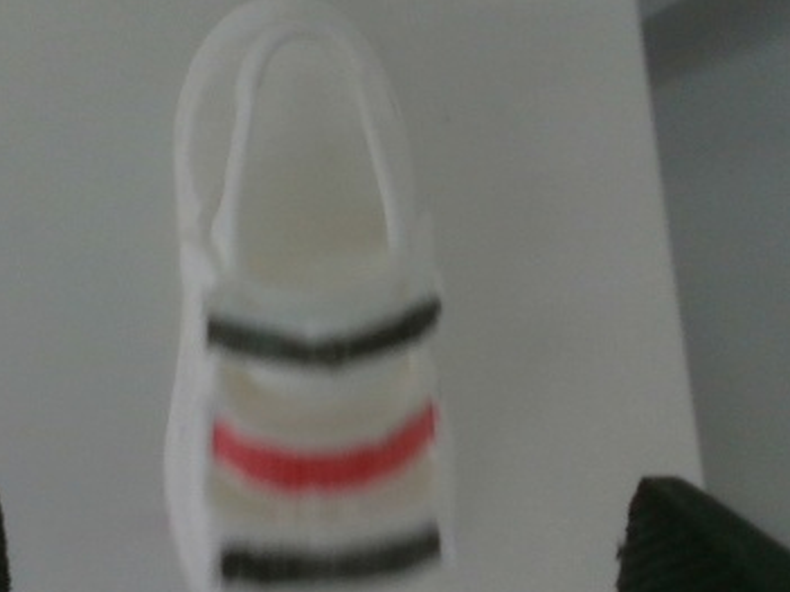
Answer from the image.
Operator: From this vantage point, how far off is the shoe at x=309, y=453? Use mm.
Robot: 173 millimeters.
